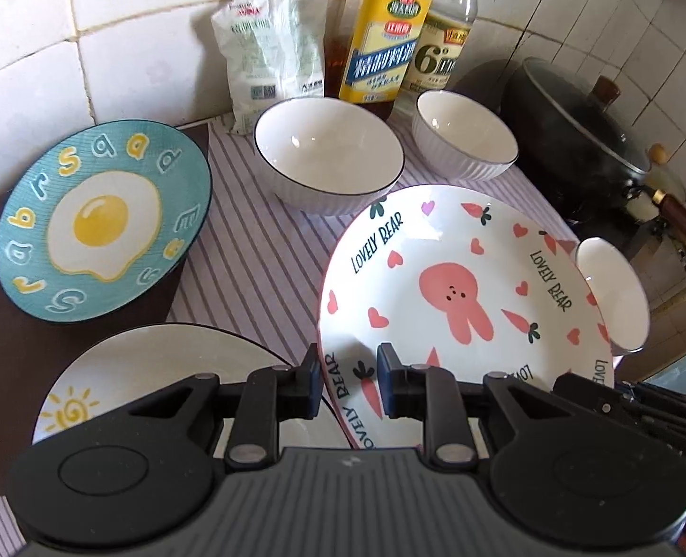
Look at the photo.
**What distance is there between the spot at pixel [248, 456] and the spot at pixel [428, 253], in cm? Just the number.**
16.8

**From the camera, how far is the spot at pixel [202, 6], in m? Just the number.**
0.216

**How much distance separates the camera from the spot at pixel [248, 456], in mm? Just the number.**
61

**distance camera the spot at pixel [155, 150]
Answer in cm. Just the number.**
26.5

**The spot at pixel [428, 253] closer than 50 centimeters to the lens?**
yes

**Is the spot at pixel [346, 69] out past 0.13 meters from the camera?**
yes

